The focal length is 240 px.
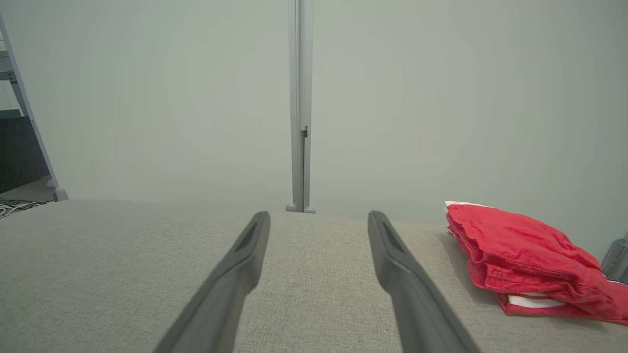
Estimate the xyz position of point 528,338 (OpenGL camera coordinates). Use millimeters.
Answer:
(212, -141, -226)

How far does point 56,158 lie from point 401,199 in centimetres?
130.5

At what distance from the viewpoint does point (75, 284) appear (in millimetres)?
275

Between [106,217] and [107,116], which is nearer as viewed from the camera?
[106,217]

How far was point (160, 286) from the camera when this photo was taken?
277 mm

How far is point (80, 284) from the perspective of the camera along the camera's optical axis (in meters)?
0.275

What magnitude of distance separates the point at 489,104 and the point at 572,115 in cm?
21.7

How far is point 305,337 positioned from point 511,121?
75.1cm

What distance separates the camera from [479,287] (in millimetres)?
263

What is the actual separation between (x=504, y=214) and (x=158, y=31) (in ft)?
3.133

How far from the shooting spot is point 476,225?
0.327 m

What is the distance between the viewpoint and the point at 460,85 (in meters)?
0.618

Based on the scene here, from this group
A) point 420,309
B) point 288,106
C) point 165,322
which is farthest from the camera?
point 288,106

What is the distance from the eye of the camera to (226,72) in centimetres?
70.9

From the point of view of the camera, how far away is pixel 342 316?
0.796ft

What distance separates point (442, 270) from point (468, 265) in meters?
0.033

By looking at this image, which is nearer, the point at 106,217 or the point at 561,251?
the point at 561,251

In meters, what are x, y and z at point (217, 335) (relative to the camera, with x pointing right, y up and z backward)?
(-0.023, -0.034, -0.057)

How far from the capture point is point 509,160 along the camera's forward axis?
664 millimetres

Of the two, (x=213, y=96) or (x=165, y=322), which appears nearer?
(x=165, y=322)

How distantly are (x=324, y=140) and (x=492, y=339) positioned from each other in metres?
0.605

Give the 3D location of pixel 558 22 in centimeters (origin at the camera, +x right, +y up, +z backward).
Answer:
(58.7, 41.4, -53.2)

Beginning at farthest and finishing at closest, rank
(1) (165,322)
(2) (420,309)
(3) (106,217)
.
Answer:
1. (3) (106,217)
2. (1) (165,322)
3. (2) (420,309)
